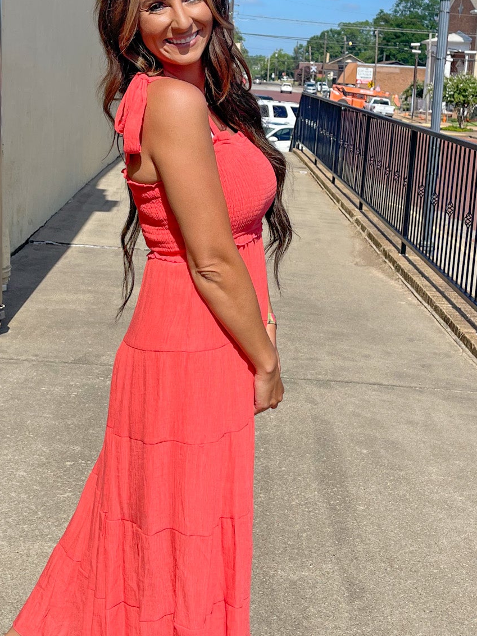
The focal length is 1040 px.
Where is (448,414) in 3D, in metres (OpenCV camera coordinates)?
(1.07, 0.50, 5.40)

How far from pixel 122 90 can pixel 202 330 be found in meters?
0.59

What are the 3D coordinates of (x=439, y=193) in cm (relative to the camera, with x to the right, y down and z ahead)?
(161, -100, 848)

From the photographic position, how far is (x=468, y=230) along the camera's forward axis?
747 cm

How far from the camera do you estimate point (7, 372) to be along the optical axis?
5453 millimetres

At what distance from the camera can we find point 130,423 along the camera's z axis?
230 centimetres

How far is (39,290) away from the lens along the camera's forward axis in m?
7.48

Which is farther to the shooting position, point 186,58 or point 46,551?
point 46,551

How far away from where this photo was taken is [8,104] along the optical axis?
7784 mm

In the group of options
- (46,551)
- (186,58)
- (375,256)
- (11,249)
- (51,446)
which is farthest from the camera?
(375,256)

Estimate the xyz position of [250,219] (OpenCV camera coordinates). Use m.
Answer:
(0.03, -0.22, 2.29)

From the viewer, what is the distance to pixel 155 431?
224 cm

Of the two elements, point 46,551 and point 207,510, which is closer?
point 207,510

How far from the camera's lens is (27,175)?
9.00m

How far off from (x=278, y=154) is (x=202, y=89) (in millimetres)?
252

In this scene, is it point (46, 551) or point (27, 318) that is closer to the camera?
point (46, 551)

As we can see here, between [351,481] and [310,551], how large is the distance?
2.41 feet

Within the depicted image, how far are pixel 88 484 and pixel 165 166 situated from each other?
2.79 feet

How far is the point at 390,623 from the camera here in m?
3.27

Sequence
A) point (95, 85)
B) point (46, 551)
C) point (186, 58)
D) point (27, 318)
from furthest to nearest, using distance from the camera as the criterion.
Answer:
point (95, 85) → point (27, 318) → point (46, 551) → point (186, 58)

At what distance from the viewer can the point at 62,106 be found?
11061 mm

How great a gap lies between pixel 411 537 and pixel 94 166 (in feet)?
40.1

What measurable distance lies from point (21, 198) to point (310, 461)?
16.4 feet
